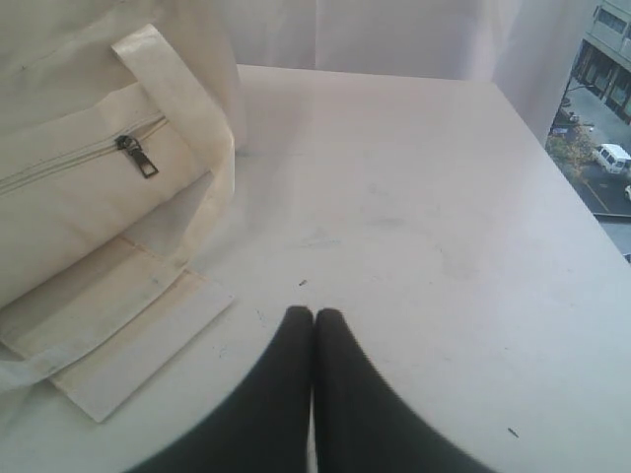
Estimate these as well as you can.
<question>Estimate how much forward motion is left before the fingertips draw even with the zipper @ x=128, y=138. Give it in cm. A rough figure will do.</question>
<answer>24 cm</answer>
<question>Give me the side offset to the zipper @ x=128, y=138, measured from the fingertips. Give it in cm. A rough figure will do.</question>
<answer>left: 13 cm</answer>
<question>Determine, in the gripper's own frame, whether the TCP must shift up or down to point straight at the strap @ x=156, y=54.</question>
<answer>up</answer>
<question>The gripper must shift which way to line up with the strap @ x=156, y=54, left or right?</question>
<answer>left</answer>
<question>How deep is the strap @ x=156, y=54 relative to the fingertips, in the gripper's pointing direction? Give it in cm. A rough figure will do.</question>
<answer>23 cm</answer>
